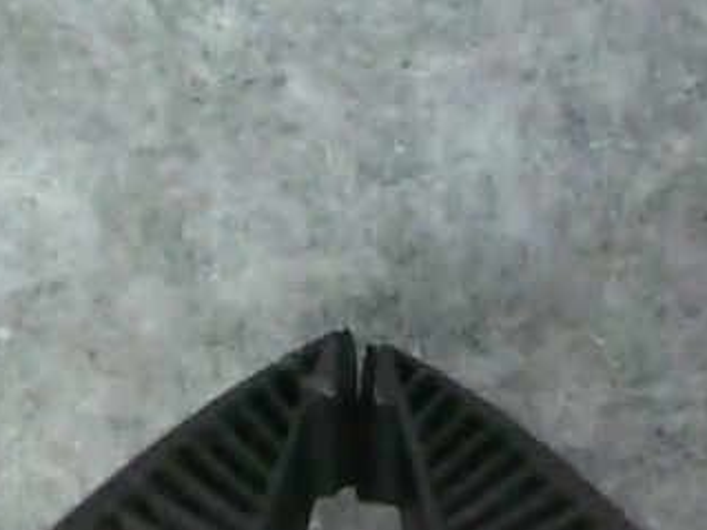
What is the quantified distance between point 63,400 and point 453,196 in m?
0.057

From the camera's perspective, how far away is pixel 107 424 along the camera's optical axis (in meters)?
0.133

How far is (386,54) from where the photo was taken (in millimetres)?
132

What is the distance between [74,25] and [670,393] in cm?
9.2

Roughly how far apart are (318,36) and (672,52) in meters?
0.048

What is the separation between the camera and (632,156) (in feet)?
0.428

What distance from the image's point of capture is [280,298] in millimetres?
132

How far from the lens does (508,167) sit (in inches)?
5.16

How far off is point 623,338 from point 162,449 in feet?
0.201

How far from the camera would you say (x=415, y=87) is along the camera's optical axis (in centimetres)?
13.1

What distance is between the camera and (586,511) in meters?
0.097

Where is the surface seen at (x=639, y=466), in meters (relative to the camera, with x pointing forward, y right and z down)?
(0.132, 0.038, 0.027)

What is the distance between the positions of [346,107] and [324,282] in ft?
0.077

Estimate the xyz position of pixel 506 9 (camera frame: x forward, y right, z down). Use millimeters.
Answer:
(131, 20, -34)

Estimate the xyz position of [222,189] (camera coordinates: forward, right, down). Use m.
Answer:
(0.133, -0.017, -0.010)

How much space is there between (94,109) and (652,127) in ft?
0.242

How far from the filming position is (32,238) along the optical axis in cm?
13.3

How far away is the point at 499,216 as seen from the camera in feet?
0.431
